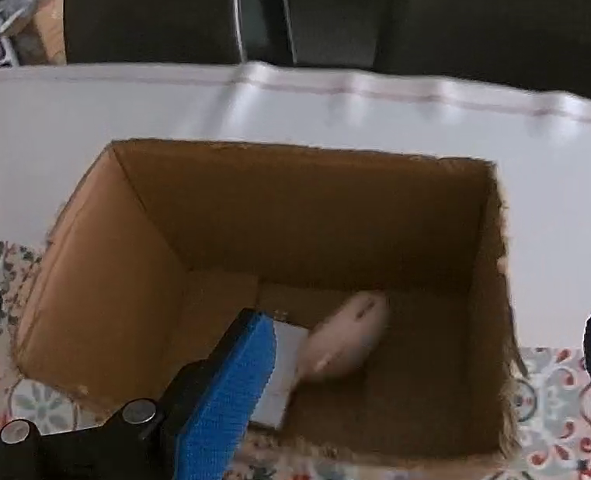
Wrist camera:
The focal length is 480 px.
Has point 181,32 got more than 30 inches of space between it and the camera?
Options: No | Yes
No
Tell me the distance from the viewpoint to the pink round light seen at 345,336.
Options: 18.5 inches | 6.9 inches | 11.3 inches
11.3 inches
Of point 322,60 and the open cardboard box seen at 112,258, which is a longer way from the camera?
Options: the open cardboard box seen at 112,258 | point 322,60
point 322,60
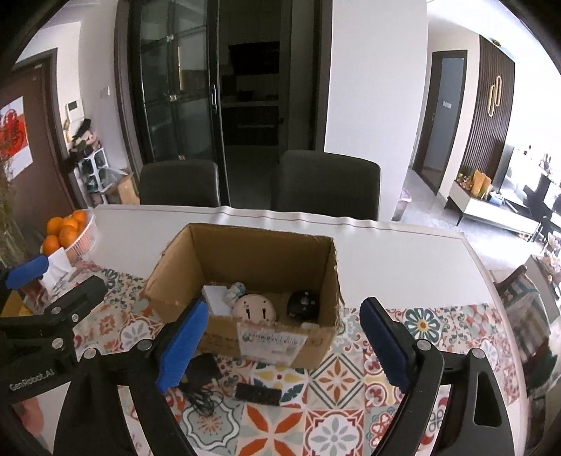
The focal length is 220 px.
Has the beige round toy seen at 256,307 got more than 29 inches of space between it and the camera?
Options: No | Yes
No
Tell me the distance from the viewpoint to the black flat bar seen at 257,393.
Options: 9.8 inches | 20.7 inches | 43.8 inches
9.8 inches
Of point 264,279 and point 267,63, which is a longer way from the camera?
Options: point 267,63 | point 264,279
point 267,63
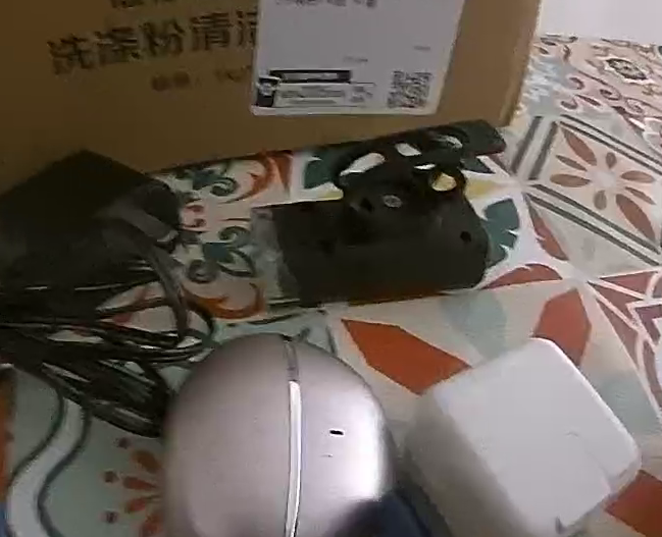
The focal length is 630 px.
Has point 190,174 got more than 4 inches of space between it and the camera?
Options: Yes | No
Yes
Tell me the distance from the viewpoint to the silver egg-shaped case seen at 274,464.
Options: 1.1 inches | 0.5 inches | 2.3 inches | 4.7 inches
4.7 inches
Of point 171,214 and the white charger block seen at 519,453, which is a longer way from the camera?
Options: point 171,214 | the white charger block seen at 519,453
point 171,214
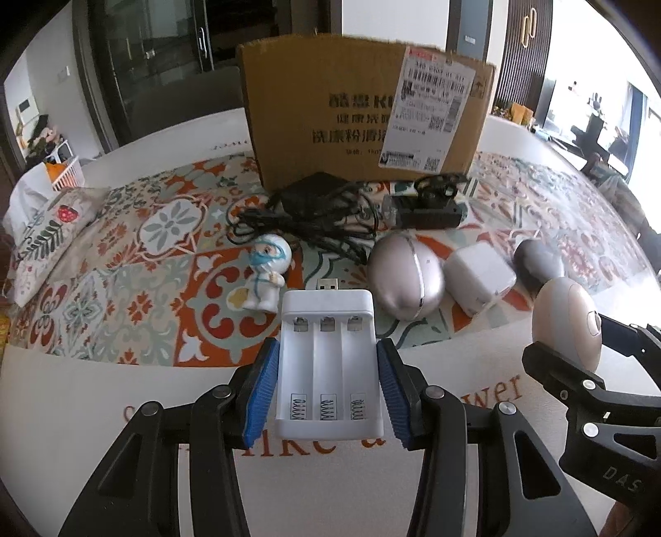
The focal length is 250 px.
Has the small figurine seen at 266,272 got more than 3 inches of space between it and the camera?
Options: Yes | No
Yes
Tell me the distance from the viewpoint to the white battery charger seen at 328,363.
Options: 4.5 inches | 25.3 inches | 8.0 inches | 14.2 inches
4.5 inches
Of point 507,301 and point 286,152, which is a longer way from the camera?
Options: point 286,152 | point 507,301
point 286,152
